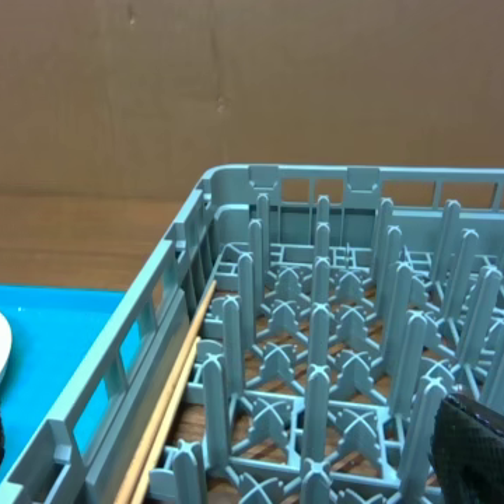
**Question:** The wooden stick @ 168,401: left or right of the hand?
**Answer:** Left.

**Question:** Lateral offset, tool tip to the dish rack @ 352,326? Answer in centimetres. No need to be exact.
**Answer:** 10cm right.

**Question:** Find the distance between the wooden stick @ 168,401 and the camera. Answer in centimetres. No need to be exact.
**Answer:** 30cm.

**Question:** The dish rack @ 352,326: still ahead of the fingertips after they advance 10cm in the direction they face? True or false?
**Answer:** True.

